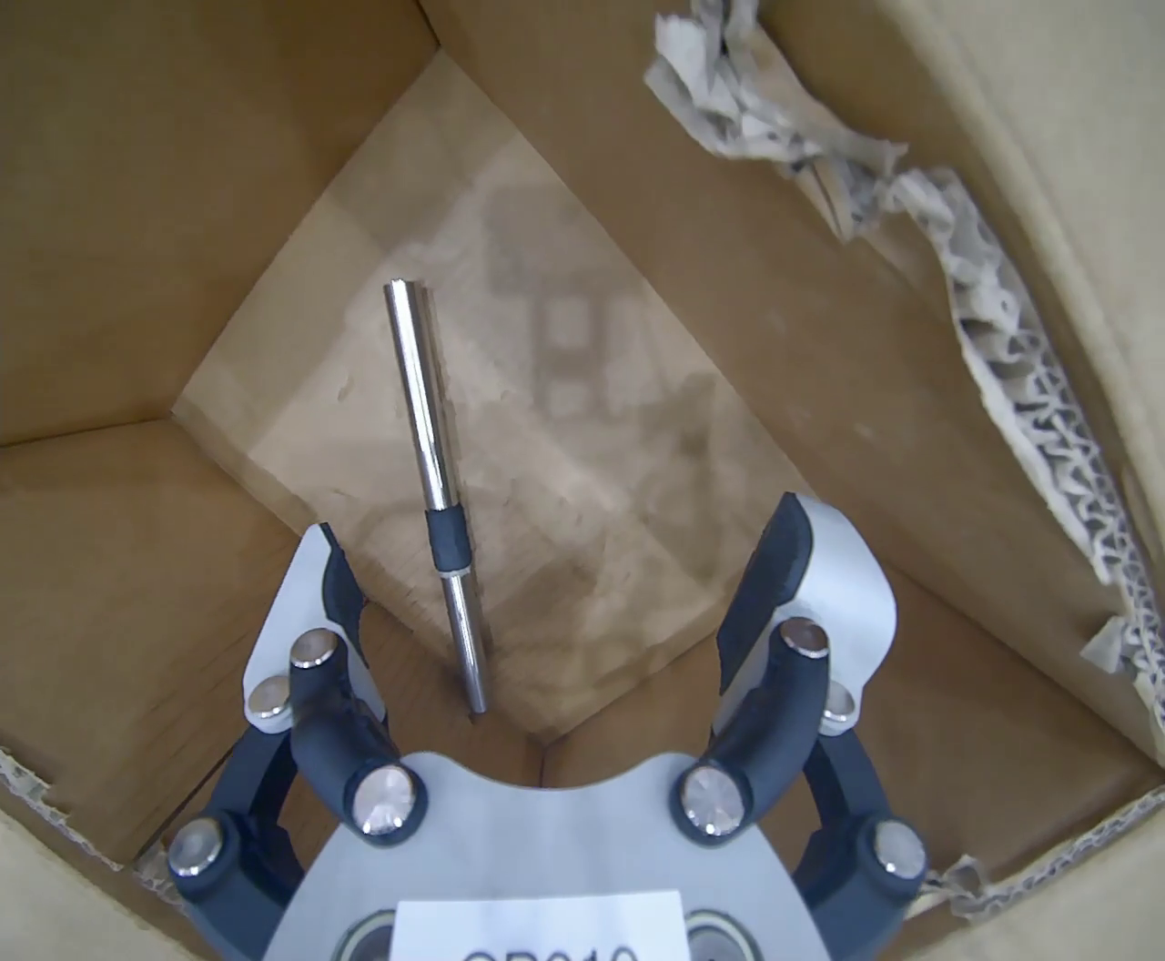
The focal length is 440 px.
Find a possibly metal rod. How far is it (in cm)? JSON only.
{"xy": [406, 298], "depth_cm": 18.0}
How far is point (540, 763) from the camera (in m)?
0.26
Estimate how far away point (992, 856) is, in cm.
10.6
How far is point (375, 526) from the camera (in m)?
0.24
